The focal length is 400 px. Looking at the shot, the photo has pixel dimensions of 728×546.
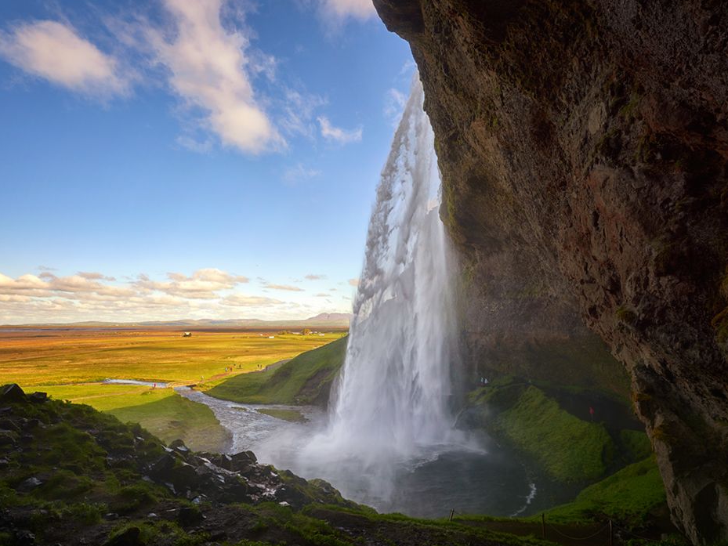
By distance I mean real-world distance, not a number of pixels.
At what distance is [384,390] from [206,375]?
46.1 meters

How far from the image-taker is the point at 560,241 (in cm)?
1930

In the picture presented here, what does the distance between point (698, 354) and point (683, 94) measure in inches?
295

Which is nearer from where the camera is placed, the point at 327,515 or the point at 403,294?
the point at 327,515

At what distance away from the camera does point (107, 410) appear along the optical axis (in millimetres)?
41210

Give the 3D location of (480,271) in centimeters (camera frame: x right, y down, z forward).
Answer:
(956, -12, 3326)

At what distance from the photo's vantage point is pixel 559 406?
3347cm

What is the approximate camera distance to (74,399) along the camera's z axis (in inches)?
1867

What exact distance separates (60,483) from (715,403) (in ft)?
74.7

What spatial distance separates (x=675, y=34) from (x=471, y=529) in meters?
16.3

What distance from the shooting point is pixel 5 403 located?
19.9m

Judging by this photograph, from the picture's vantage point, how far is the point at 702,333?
12270 millimetres

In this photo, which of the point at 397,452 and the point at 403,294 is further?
the point at 403,294

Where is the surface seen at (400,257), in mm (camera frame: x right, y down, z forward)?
(4217, -1792, 46398)

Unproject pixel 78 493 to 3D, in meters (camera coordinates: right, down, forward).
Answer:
(-10.31, 7.99, 14.29)

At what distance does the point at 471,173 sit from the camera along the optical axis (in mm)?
24512

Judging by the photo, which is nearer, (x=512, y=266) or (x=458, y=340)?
(x=512, y=266)

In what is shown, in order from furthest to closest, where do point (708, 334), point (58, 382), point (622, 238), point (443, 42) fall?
point (58, 382) → point (443, 42) → point (622, 238) → point (708, 334)

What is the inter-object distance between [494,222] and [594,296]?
10.2m

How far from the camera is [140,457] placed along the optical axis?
1903cm

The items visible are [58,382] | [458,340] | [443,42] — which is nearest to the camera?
[443,42]

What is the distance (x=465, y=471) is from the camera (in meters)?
27.5

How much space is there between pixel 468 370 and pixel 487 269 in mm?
14078
